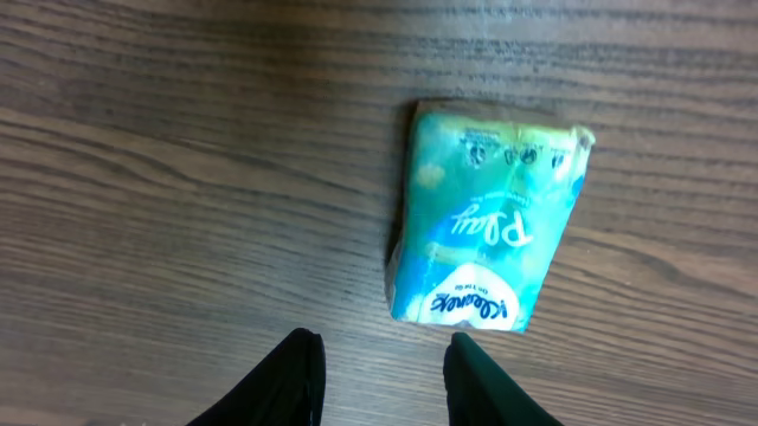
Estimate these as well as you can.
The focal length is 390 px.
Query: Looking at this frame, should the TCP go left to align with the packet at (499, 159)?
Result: Nope.
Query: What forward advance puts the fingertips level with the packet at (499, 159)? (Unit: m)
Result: Approximately 0.034m.
